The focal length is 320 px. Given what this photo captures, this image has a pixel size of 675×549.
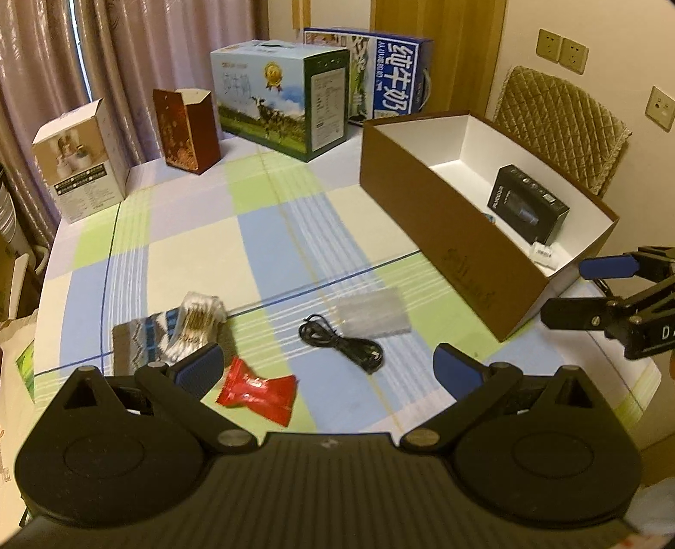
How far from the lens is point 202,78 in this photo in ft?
3.609

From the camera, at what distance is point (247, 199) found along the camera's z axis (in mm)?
490

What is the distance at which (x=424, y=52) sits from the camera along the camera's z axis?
49.9 centimetres

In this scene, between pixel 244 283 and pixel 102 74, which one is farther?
pixel 102 74

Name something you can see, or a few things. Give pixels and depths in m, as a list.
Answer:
- worktop [199,235]: 0.434 m
- table [268,252]: 0.417 m
- brown open box [449,235]: 0.360 m

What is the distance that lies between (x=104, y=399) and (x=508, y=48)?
1.152m

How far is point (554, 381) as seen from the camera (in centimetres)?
7.4

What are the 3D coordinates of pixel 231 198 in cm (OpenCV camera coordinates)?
(-17.0, -12.2, 49.0)

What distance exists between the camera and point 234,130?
0.630 meters

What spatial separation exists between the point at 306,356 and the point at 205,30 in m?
1.368

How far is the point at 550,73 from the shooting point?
641 millimetres

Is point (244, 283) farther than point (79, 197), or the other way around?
point (79, 197)

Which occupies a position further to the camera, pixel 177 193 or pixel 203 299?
pixel 177 193

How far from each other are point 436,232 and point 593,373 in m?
0.282

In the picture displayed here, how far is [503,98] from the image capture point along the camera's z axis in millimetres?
773

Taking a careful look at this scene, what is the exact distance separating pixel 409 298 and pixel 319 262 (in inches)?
4.74

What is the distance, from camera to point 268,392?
10.82 inches

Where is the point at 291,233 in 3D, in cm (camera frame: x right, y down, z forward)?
(-6.3, -5.6, 44.1)
